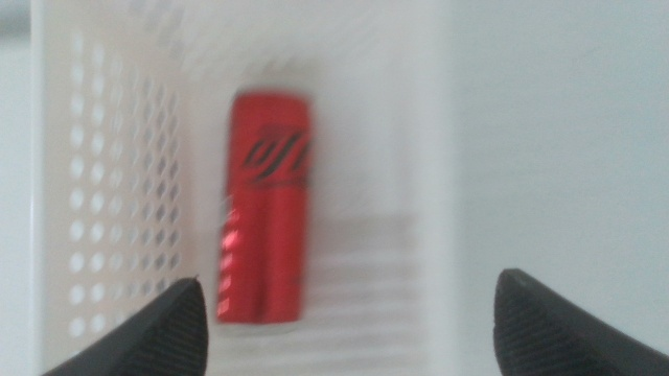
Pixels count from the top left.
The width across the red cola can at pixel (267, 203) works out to 48 millimeters.
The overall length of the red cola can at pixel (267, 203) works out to 137 millimeters.
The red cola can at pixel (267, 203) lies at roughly 276 millimeters from the camera.
